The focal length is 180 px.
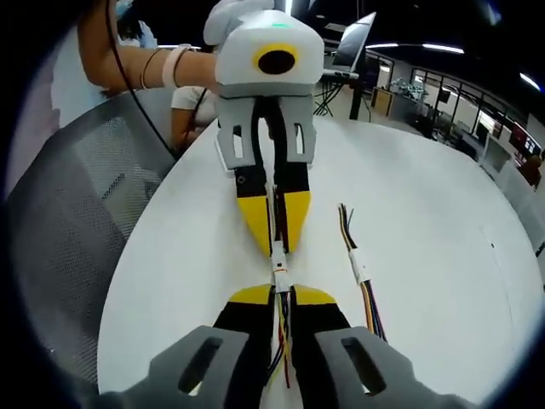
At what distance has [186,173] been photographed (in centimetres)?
25.6

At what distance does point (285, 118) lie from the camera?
13.0 centimetres

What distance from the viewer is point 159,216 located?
0.190 m

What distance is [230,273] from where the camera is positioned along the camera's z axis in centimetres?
14.6

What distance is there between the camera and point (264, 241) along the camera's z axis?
132mm

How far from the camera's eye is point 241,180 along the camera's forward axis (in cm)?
12.5

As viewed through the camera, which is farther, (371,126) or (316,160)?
(371,126)

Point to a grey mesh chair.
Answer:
[68,239]

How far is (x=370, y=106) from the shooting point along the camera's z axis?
3.851m

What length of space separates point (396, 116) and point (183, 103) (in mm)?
4702

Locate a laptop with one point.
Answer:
[353, 43]

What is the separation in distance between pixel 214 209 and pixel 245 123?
0.369ft

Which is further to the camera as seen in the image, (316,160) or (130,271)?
(316,160)

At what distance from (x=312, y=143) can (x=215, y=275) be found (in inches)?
5.44

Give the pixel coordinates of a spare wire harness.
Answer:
(360, 271)

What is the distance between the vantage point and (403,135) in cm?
45.7

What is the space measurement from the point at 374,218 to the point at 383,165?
15.6 cm

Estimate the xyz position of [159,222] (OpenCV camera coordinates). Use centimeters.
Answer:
(-14.3, 1.9, 18.2)

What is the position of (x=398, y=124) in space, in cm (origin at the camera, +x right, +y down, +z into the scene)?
(271.0, -186.8, 310.2)

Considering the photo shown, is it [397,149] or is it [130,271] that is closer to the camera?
[130,271]
